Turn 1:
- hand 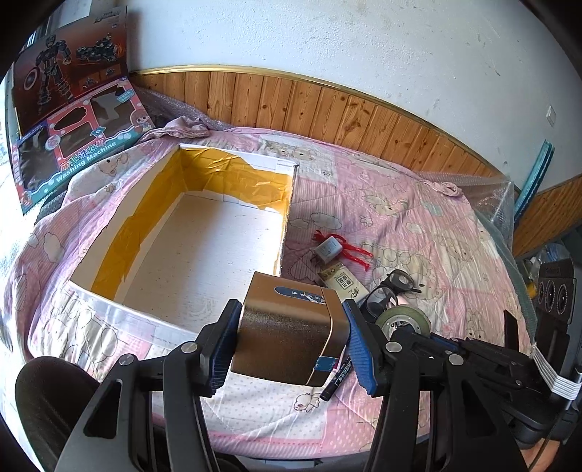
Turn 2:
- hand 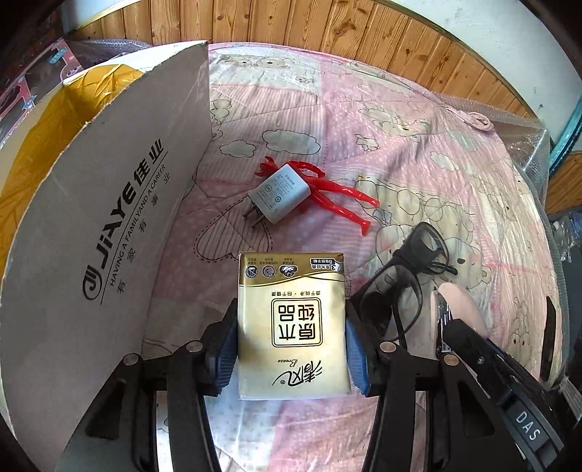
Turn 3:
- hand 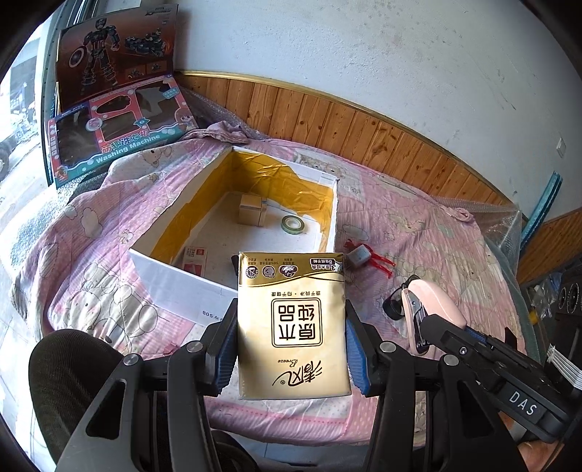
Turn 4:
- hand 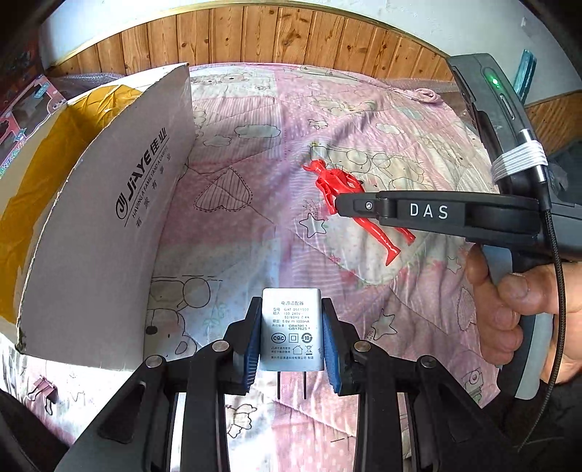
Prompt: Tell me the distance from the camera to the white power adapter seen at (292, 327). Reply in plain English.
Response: Close to 98 mm.

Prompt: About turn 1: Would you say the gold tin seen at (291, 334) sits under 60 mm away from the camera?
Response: No

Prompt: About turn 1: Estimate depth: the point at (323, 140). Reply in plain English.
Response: Its depth is about 716 mm.

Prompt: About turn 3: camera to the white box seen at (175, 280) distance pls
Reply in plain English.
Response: The white box seen at (175, 280) sits about 214 mm away.

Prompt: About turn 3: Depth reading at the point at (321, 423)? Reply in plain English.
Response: The depth is 223 mm.

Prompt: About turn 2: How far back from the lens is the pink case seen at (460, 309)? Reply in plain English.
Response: Somewhere near 120 mm.

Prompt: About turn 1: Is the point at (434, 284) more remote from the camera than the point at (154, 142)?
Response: No

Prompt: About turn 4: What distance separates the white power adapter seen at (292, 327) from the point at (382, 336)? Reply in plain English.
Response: Somewhere around 115 mm.

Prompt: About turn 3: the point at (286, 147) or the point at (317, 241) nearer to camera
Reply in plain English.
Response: It looks like the point at (317, 241) is nearer.

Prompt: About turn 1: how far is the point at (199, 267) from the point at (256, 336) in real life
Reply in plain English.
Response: That's roughly 274 mm.

